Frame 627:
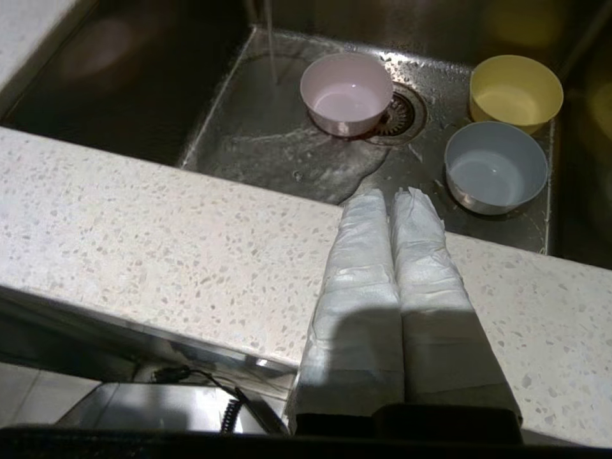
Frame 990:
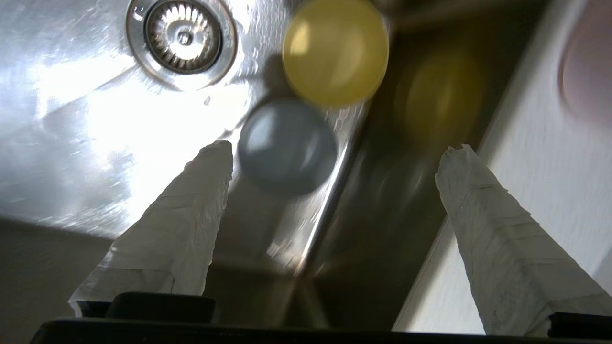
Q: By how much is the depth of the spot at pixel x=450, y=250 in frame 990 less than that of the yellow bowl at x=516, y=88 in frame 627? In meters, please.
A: 0.303 m.
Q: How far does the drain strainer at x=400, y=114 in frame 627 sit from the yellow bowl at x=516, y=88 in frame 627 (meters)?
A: About 0.165 m.
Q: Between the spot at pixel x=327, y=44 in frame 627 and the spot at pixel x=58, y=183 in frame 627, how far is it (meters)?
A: About 0.479 m.
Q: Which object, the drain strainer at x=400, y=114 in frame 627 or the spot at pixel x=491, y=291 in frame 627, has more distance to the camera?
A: The drain strainer at x=400, y=114 in frame 627.
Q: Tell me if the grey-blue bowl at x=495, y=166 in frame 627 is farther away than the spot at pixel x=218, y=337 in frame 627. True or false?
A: True.
